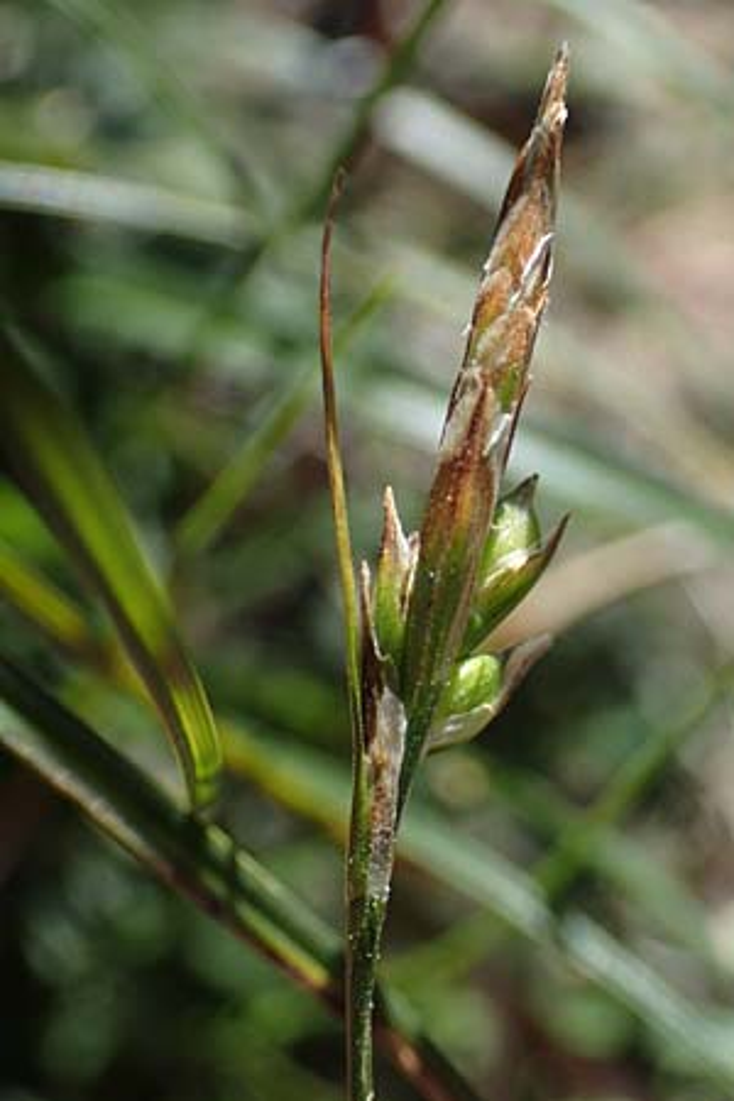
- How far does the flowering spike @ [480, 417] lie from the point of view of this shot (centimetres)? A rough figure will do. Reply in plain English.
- 8 cm, roughly.
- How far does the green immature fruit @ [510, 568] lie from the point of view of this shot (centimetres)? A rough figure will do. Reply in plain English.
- 8 cm, roughly.
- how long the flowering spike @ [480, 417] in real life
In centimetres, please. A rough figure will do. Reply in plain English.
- Roughly 2 cm at its longest.
